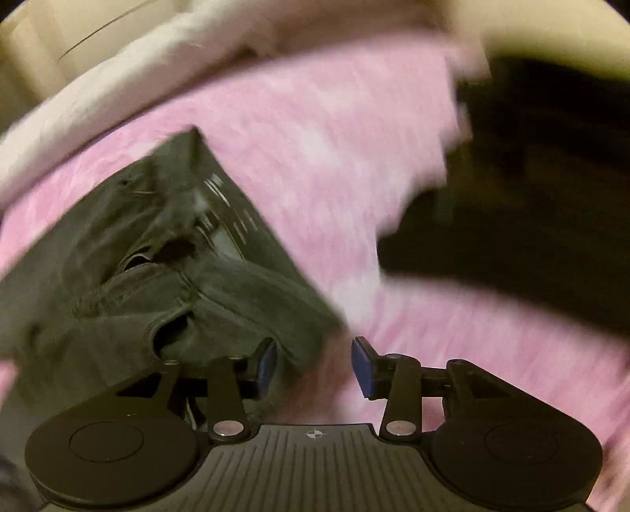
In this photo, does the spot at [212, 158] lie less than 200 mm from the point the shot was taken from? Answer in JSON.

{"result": false}

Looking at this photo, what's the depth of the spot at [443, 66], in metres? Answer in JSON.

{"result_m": 0.413}

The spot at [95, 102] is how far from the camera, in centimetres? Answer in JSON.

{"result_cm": 41.1}

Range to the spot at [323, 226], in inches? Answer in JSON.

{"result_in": 11.2}

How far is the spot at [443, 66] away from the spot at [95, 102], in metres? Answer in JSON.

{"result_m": 0.694}

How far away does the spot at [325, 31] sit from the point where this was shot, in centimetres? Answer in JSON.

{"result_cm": 47.2}

